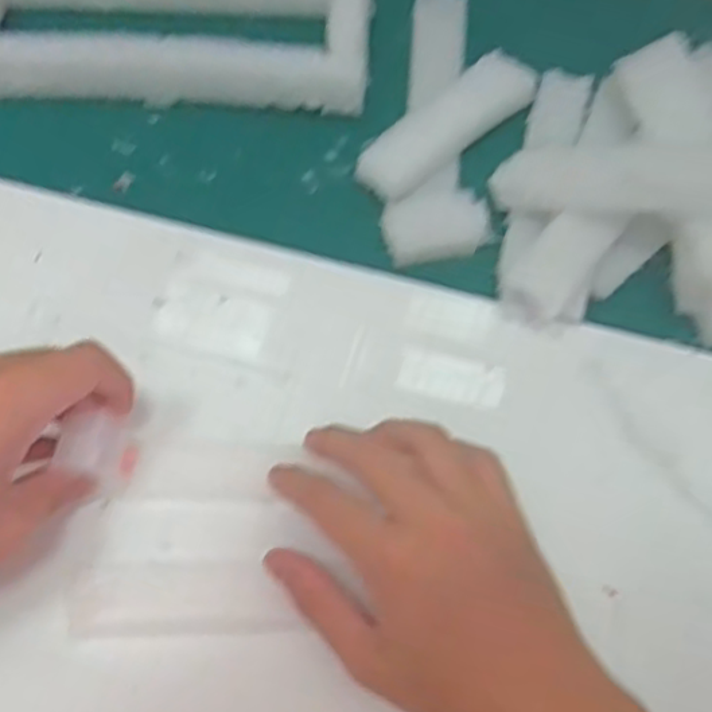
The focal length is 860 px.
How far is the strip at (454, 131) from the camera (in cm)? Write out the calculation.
Endpoints: (365, 185), (526, 65)
Actual size ≈ 11.1 cm
Size in pixels = √((526 − 365)² + (185 − 65)²) = 201 px
Depth = focal length × actual size ÷ size in pixels = 860 × 11.1 ÷ 201 = 47.5 cm
